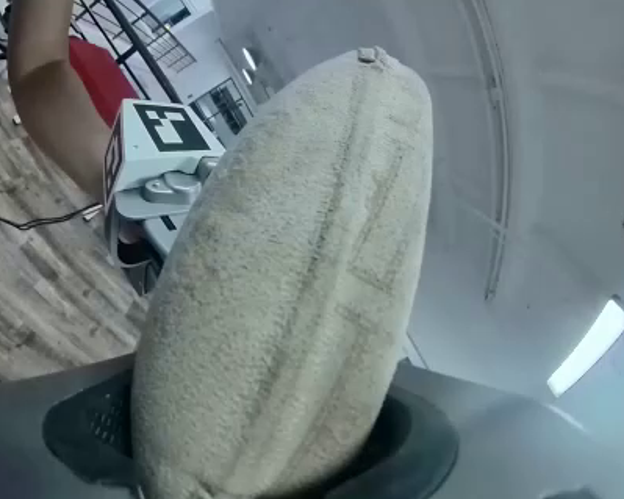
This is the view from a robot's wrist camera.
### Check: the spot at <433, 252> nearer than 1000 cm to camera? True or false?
True

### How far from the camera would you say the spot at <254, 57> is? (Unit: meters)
Approx. 4.441 m

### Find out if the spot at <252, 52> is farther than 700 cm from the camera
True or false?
False

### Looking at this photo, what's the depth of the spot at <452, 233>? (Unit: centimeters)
Approx. 382.8 cm

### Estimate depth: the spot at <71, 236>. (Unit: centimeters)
Approx. 112.8 cm

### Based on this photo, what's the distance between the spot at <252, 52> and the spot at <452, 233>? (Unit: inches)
Approx. 221.3 in

